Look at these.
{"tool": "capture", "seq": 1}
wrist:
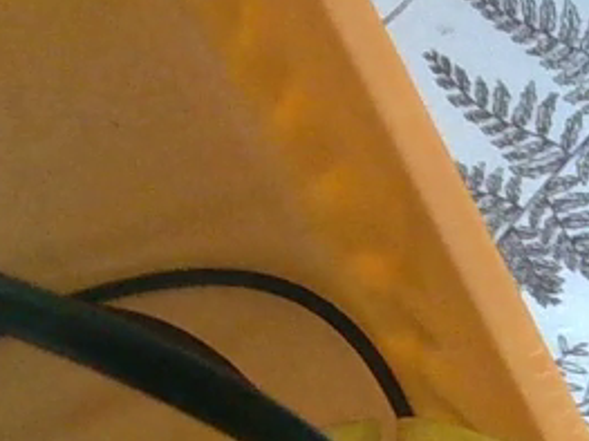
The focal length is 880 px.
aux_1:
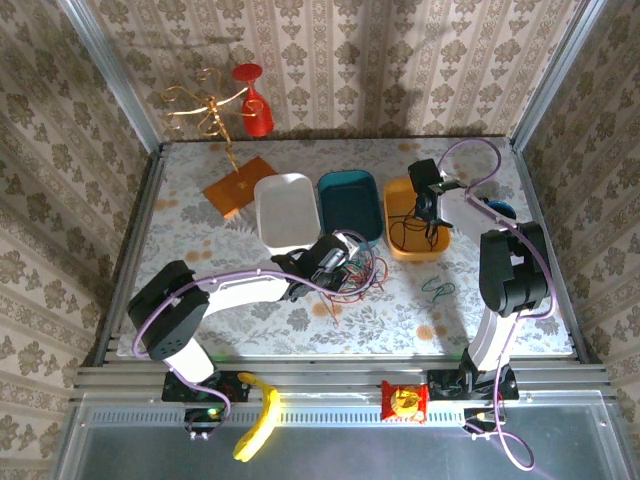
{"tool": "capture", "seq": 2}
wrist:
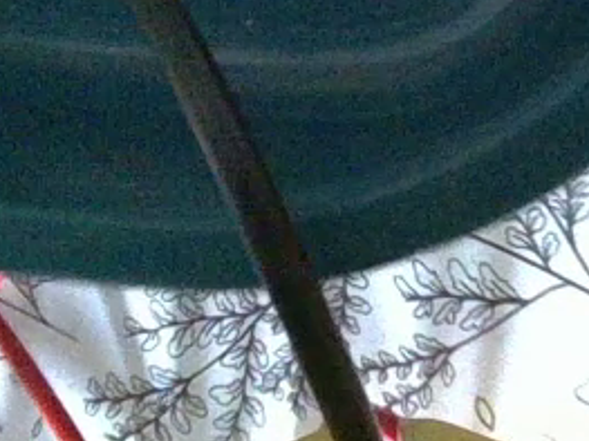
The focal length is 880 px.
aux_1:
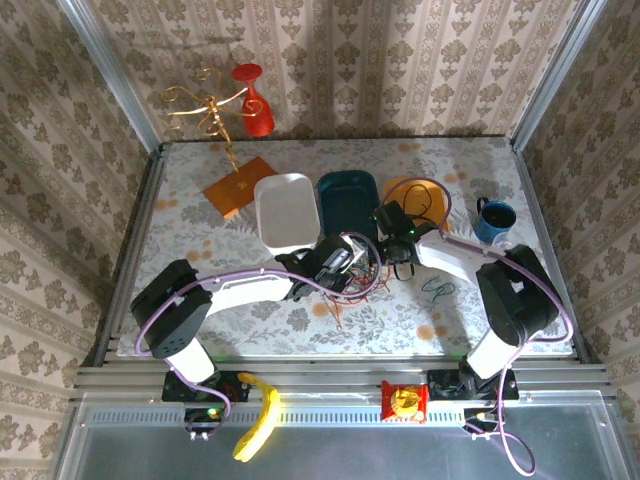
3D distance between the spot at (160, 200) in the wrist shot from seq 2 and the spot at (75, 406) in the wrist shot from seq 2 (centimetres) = 8.4
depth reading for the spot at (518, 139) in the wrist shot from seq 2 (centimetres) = 5.7
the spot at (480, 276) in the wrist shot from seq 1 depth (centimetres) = 10.2
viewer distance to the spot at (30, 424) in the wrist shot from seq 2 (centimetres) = 14.8
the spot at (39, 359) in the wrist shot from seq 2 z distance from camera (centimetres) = 14.6
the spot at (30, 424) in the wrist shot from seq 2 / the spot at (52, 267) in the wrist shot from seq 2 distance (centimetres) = 8.9
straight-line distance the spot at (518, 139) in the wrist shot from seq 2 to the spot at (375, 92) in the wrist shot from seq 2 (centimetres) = 6.3
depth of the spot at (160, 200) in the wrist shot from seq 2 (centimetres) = 7.1
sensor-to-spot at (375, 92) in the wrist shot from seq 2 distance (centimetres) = 11.8
